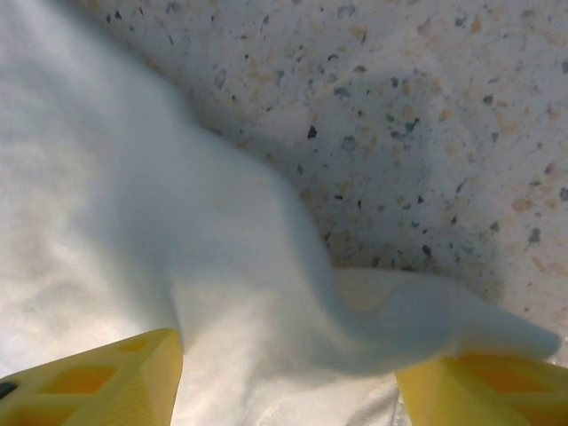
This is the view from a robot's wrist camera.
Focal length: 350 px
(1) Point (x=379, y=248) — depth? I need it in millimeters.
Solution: Its depth is about 86 mm.
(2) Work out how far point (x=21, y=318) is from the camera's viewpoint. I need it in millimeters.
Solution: It's about 111 mm away.
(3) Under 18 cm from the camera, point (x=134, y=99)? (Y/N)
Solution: Y.
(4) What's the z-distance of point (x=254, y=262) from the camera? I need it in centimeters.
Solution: Somewhere near 8.9 cm.
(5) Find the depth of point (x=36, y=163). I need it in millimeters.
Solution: Its depth is about 98 mm.
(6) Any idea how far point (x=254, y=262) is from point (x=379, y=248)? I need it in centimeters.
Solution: Somewhere around 3.2 cm.
